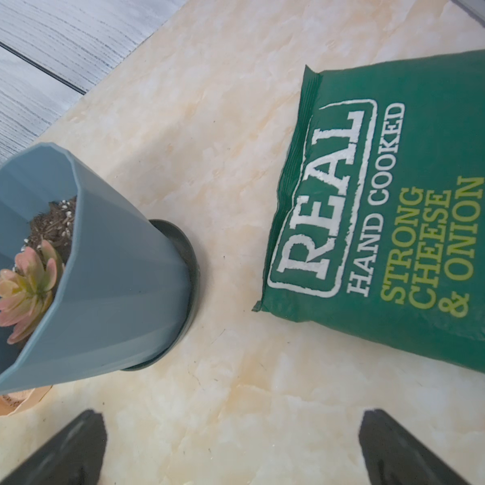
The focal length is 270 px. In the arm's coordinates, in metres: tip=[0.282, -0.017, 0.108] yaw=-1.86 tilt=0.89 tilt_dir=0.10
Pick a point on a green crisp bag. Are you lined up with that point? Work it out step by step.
Green crisp bag: at (448, 235)
Where the gripper would land if lowered vertically: (298, 390)
Offset right in the picture ≈ 0.090 m
Offset up in the picture ≈ 0.076 m
Picture right, in the arm's axes = (cos(yaw), sin(yaw)) = (cos(-1.86), sin(-1.86)) = (-0.285, -0.958)
Picture up, in the arm's axes = (-sin(yaw), cos(yaw)) = (0.958, -0.285)
Move = offset right × picture right + offset up × picture up = 0.090 × (-0.285, -0.958) + 0.076 × (0.958, -0.285) = (0.047, -0.108) m
New position = tip + move = (0.282, -0.017) + (0.047, -0.108) = (0.329, -0.125) m
Length of the move = √(0.047² + (-0.108)²) = 0.118 m
Lined up (within 0.02 m)? 0.118 ≥ 0.02, so no
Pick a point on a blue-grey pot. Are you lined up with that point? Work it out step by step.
Blue-grey pot: at (113, 319)
Where the gripper would land if lowered vertically: (298, 390)
Offset right in the picture ≈ -0.080 m
Offset up in the picture ≈ 0.037 m
Picture right, in the arm's axes = (cos(yaw), sin(yaw)) = (cos(-1.86), sin(-1.86)) = (-0.285, -0.958)
Picture up, in the arm's axes = (-sin(yaw), cos(yaw)) = (0.958, -0.285)
Move = offset right × picture right + offset up × picture up = -0.080 × (-0.285, -0.958) + 0.037 × (0.958, -0.285) = (0.058, 0.066) m
New position = tip + move = (0.282, -0.017) + (0.058, 0.066) = (0.340, 0.049) m
Length of the move = √(0.058² + 0.066²) = 0.088 m
Lined up (within 0.02 m)? 0.088 ≥ 0.02, so no
